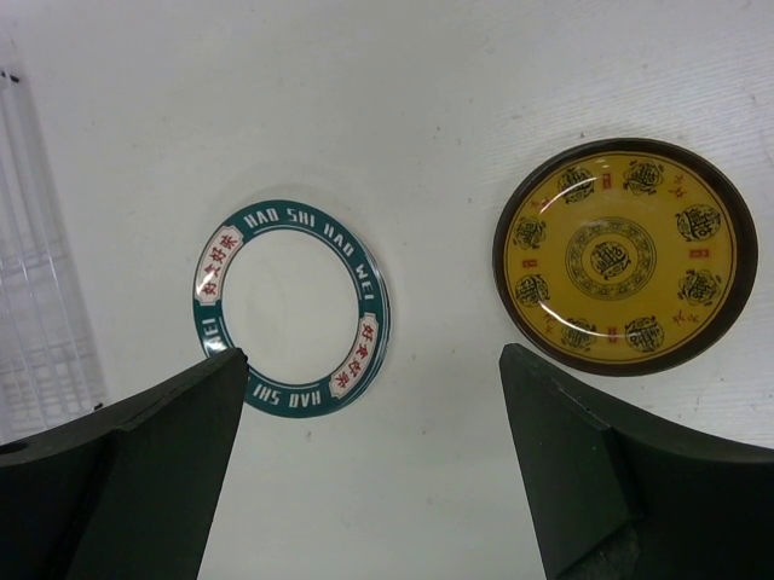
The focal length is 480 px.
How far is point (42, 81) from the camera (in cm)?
48.7
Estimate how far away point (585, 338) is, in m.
0.322
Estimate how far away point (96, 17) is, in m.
0.454
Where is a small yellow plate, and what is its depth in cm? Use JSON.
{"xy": [627, 244], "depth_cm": 30.9}
